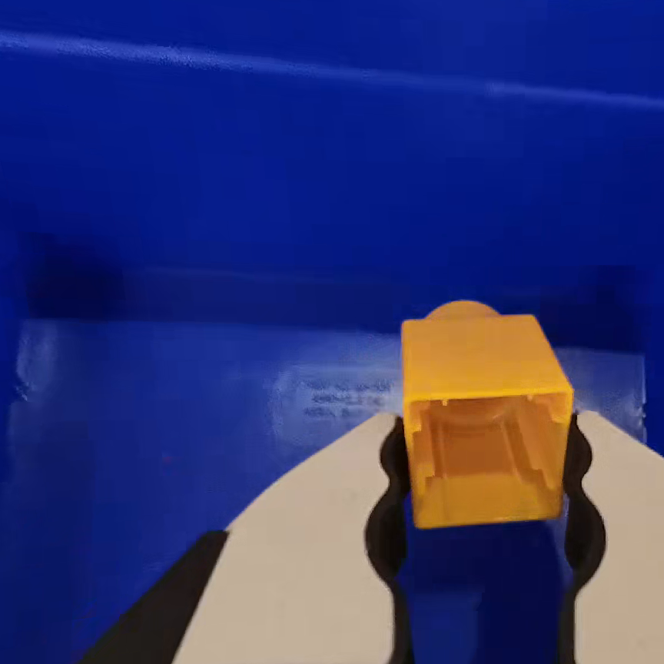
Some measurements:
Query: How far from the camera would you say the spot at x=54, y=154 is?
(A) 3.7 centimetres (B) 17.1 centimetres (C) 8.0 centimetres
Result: B
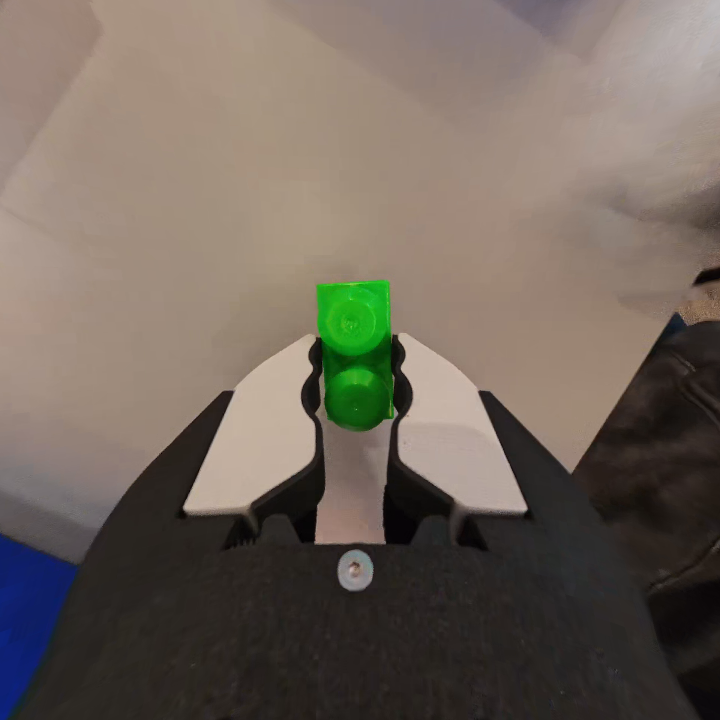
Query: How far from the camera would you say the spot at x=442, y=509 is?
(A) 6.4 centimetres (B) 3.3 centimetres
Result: A
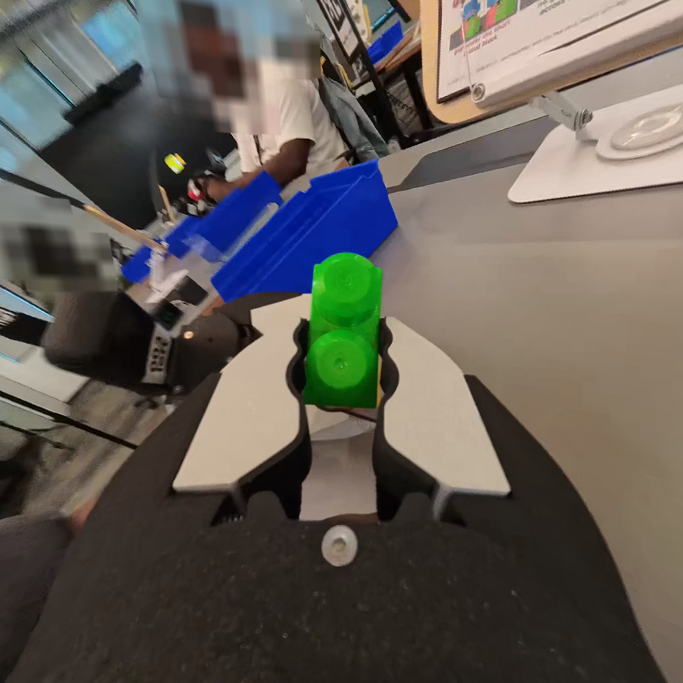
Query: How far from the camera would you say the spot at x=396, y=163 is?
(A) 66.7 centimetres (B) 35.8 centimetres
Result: A
